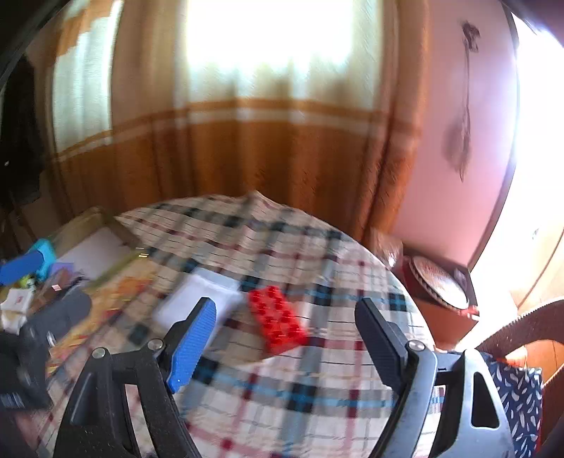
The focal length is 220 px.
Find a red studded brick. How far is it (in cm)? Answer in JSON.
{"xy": [277, 324], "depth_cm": 17.2}
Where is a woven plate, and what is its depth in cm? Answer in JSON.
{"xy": [438, 281], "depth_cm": 54.2}
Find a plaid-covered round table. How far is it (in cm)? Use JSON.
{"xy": [316, 387], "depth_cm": 14.0}
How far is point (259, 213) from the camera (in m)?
0.33
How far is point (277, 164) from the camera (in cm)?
56.2
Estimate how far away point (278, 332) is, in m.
0.17
